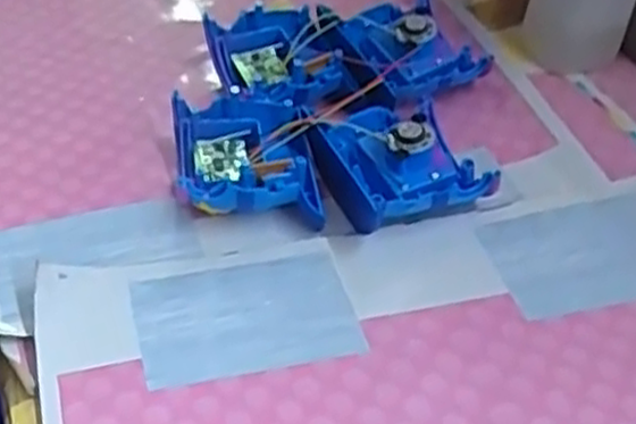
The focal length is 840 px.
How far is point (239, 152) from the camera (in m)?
0.465
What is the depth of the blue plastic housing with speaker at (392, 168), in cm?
48.2
